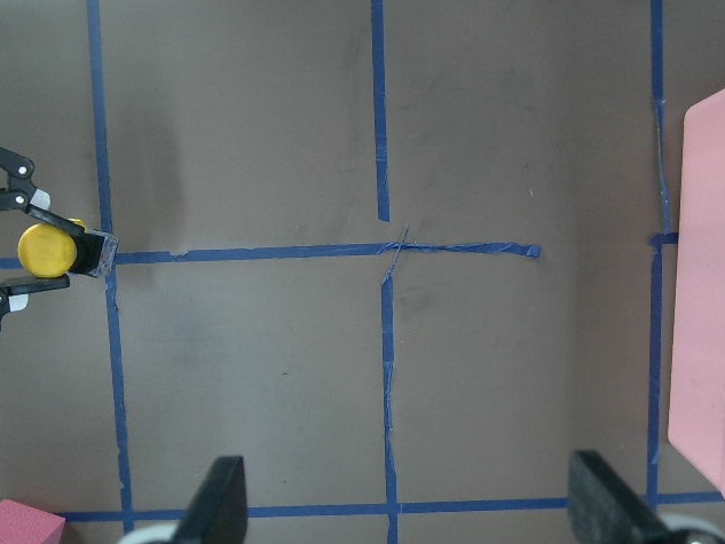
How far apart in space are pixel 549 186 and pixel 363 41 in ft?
0.654

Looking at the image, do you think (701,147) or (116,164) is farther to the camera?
(116,164)

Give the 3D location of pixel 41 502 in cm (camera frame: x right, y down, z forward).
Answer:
(-29.6, 21.3, 48.8)

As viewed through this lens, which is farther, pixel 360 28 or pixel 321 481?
pixel 321 481

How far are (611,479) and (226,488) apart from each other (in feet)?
0.301

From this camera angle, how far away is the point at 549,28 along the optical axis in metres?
0.445

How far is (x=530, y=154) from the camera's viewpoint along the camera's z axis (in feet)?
1.489

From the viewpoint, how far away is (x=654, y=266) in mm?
461

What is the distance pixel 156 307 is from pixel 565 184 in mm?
372

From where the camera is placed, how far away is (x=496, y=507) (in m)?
0.481

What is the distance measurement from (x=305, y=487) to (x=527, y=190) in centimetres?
33.0

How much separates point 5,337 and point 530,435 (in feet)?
1.574

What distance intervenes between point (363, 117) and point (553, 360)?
269mm

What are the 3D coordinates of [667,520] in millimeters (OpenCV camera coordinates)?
(277, 226, 480)

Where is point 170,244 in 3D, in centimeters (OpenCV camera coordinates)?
(-16.8, -2.4, 46.6)

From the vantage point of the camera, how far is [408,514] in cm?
48.3

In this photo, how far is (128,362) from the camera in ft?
1.560

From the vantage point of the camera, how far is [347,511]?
48.3cm

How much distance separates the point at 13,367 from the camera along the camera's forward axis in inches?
18.81

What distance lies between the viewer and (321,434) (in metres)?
0.478
